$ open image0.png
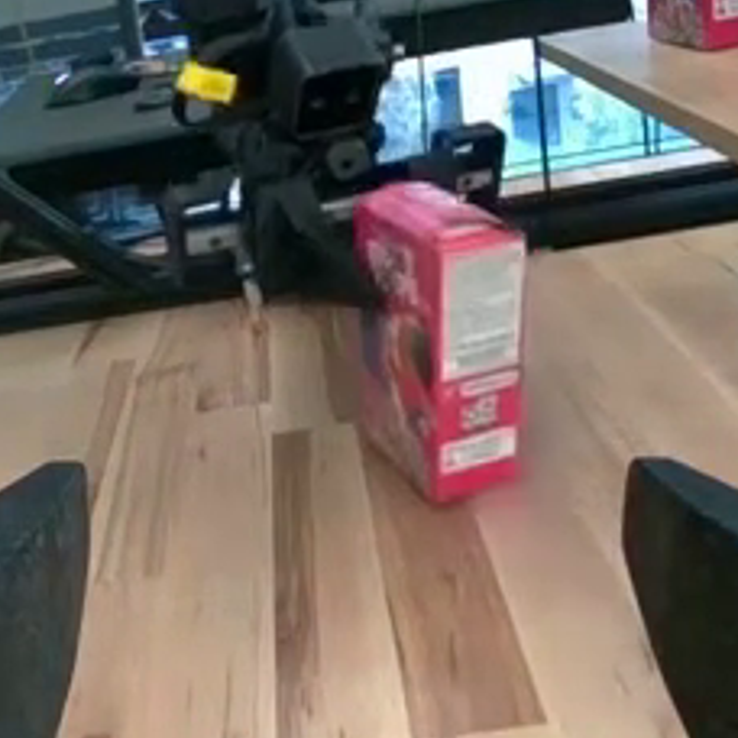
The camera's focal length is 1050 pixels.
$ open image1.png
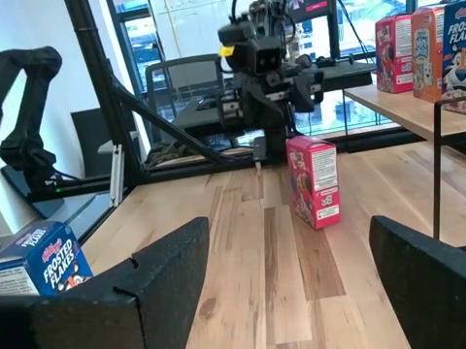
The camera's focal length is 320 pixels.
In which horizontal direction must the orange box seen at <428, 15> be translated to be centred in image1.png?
Left

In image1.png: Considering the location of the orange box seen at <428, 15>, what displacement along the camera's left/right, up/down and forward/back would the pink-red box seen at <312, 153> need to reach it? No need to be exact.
Right by 0.15 m, up by 0.18 m, back by 0.01 m

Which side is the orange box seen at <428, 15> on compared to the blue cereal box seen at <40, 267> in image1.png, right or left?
Right

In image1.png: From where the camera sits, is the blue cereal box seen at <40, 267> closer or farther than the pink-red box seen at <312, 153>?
Closer

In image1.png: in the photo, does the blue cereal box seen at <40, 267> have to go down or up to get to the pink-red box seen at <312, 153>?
Up

